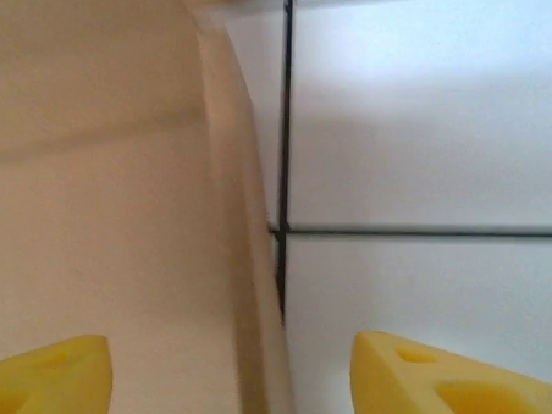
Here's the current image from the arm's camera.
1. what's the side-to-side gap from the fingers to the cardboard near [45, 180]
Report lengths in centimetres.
left: 7.8
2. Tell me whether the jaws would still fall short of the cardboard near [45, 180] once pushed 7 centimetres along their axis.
yes
